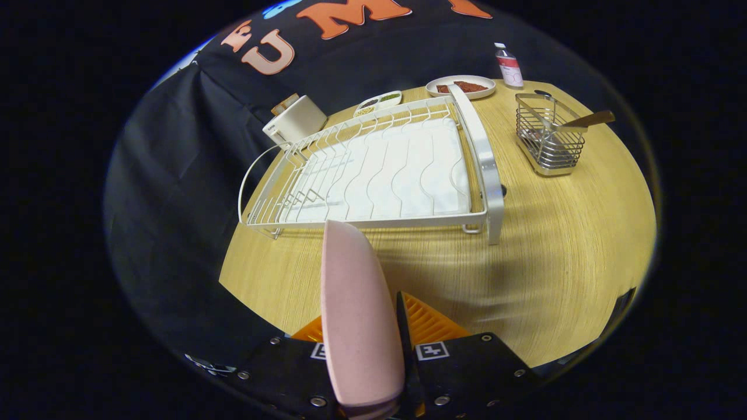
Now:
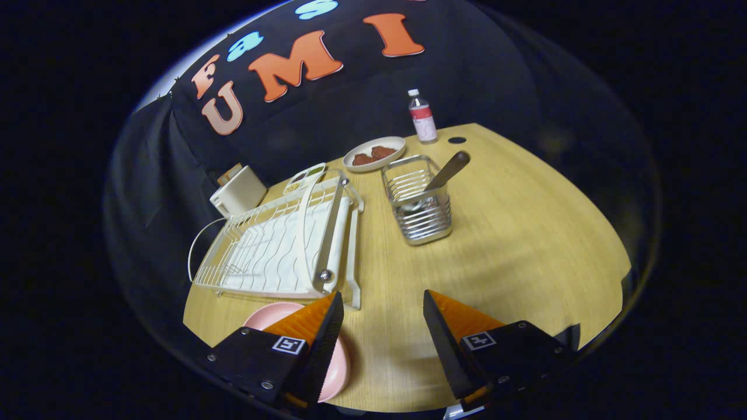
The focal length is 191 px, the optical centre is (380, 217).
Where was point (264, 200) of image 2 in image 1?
[326, 126]
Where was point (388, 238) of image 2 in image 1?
[513, 165]
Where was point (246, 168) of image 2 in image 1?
[304, 97]
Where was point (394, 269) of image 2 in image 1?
[528, 199]
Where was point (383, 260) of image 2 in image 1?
[516, 188]
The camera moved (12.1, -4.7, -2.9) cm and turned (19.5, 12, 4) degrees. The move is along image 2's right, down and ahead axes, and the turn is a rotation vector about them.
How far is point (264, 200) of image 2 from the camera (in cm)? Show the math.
Match in image 1: (326, 126)
Lens distortion: too large to triangulate
Estimated depth ≈ 64.4 cm
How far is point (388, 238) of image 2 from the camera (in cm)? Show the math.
Match in image 1: (513, 165)
Lens distortion: too large to triangulate
Estimated depth ≈ 28.7 cm
